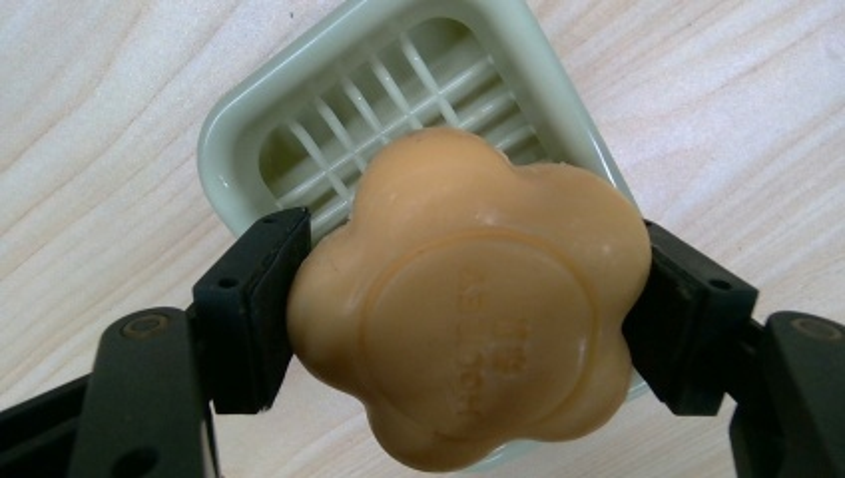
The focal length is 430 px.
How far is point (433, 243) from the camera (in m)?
0.07
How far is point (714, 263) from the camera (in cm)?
7.9
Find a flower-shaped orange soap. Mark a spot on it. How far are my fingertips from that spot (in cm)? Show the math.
Where the fingertips would meet: at (459, 267), depth ≈ 11.4 cm
Flower-shaped orange soap: at (465, 293), depth ≈ 7.0 cm
Ahead = object depth - fingertip depth = 7.0 - 11.4 = -4.4 cm
Right of the fingertips ≈ -0.3 cm
Down from the fingertips ≈ 0.1 cm
Total distance = sqrt(ahead^2 + right^2 + down^2) = sqrt((-4.4)^2 + (-0.3)^2 + 0.1^2) = 4.4 cm
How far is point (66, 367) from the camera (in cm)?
15.7
